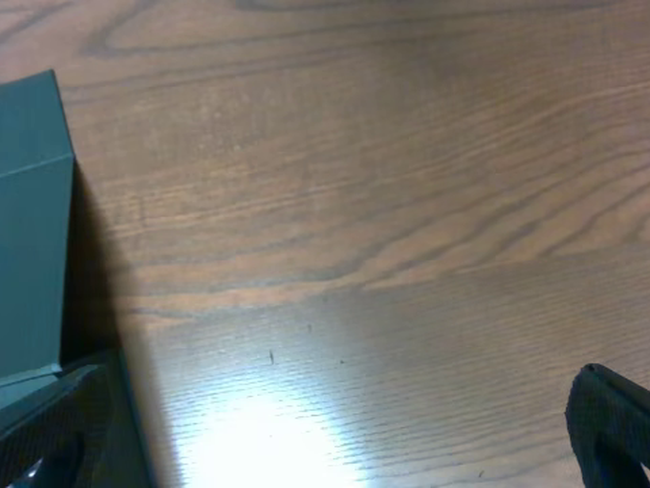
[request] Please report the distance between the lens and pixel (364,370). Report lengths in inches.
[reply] Maybe 14.0 in.
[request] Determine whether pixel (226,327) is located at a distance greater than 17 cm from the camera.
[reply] Yes
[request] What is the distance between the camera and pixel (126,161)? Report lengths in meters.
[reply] The camera is 0.368 m from pixel (126,161).
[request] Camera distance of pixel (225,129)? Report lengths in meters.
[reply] It's roughly 0.365 m from the lens.
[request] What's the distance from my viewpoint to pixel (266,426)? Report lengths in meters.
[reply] 0.357 m from the camera.
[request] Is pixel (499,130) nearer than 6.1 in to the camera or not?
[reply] No
